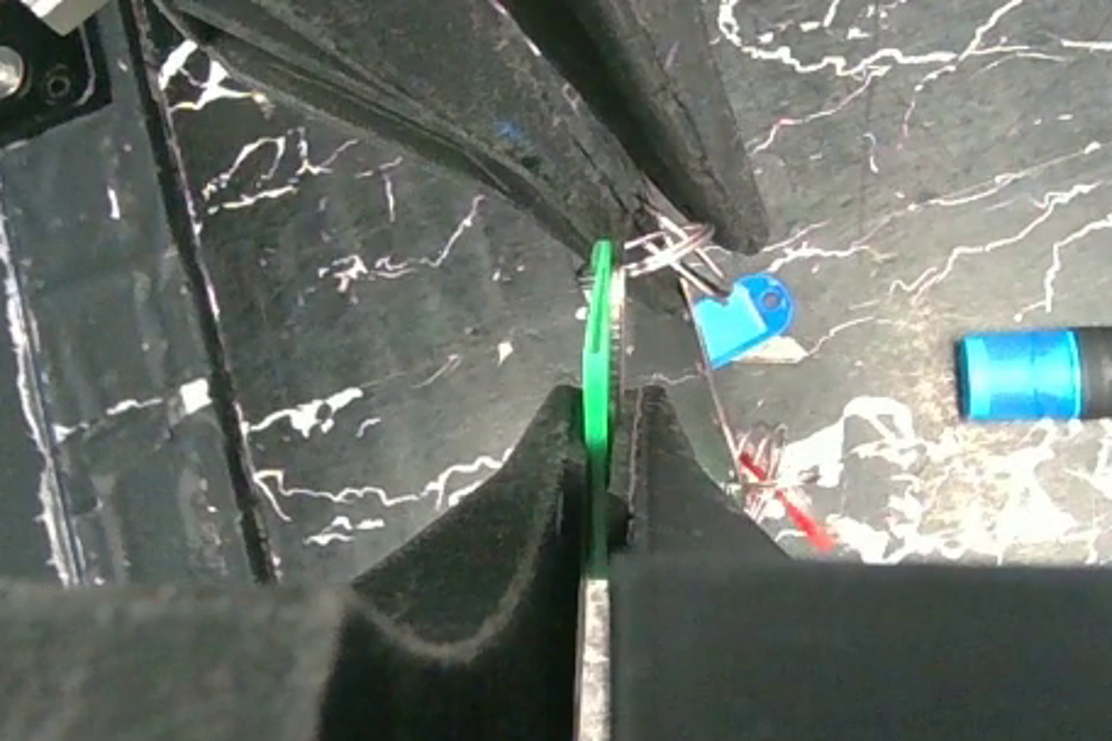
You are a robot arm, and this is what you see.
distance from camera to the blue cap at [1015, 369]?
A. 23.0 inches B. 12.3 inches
B
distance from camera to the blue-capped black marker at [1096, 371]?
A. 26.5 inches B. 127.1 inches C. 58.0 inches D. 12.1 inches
D
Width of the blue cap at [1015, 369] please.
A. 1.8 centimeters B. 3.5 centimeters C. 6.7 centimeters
B
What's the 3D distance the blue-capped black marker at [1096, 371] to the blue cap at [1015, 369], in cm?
2.3 centimeters
